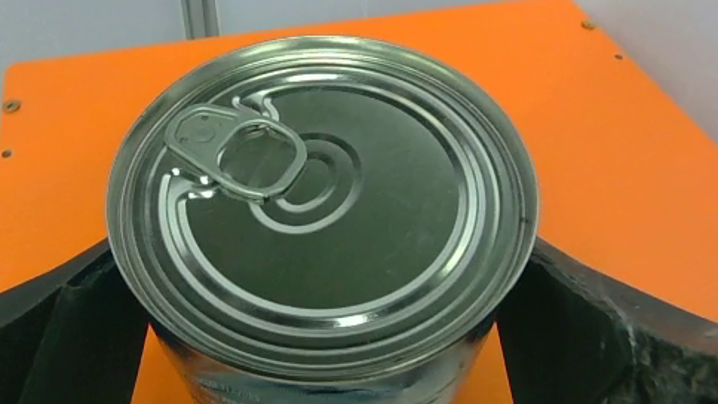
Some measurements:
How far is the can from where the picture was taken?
Approximately 0.108 m
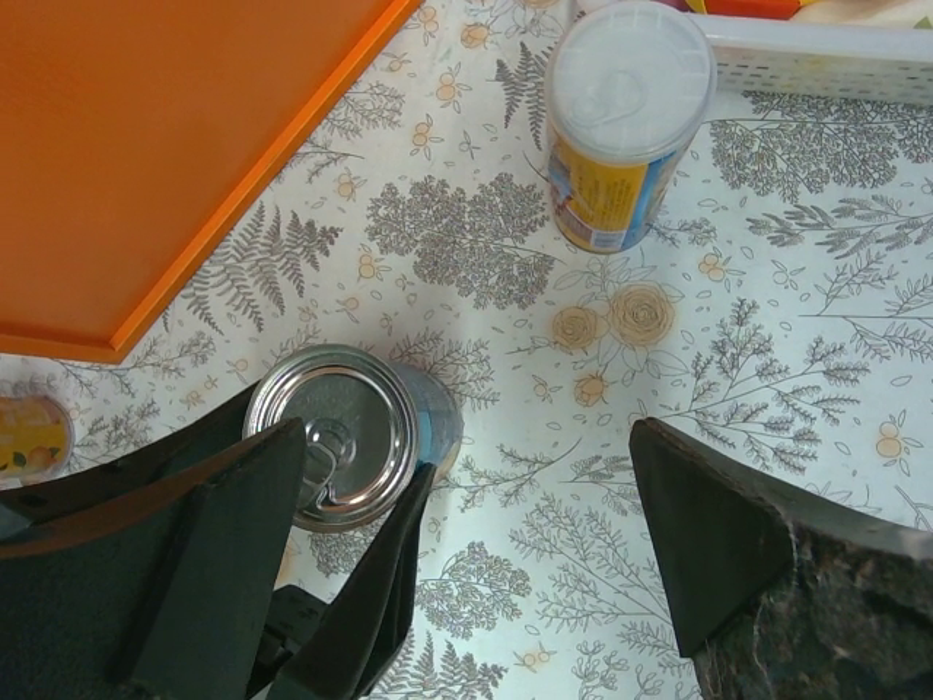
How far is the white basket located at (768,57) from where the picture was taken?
Approximately 0.278 m
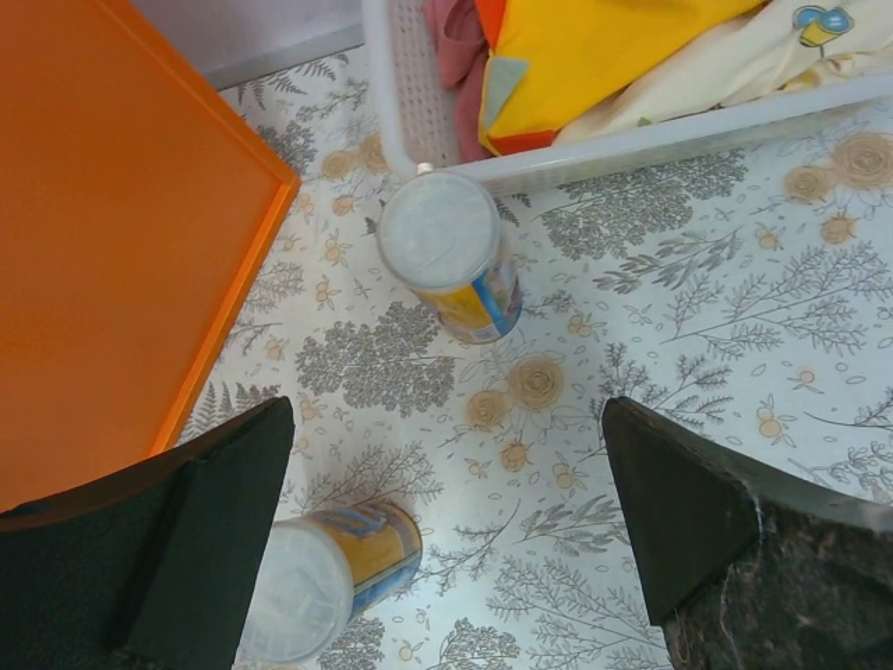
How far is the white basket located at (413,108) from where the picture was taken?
Approximately 0.375 m
